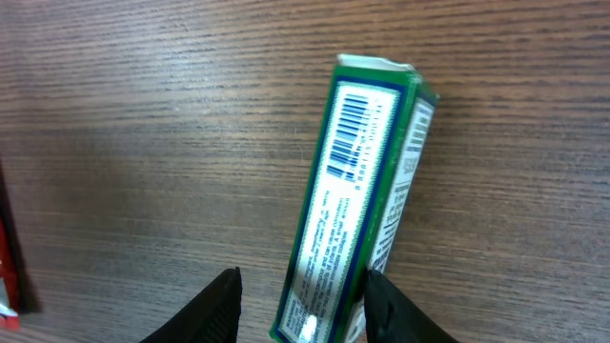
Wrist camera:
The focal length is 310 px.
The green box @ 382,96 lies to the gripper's right.
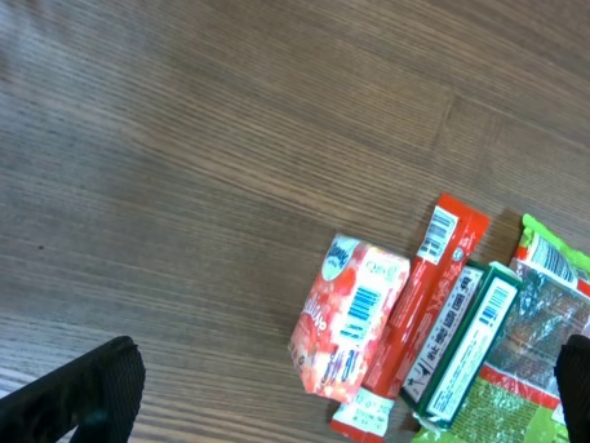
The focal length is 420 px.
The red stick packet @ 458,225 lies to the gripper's right.
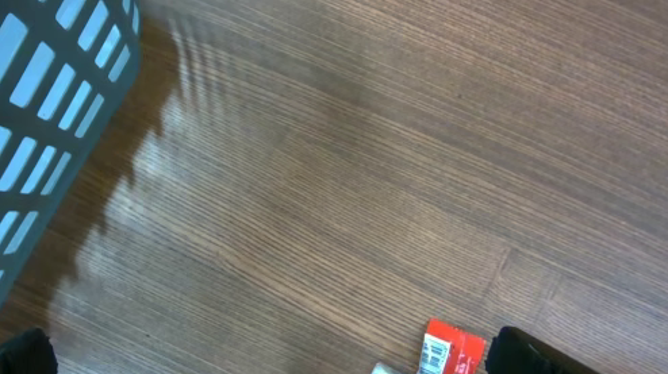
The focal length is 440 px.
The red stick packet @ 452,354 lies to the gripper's right.
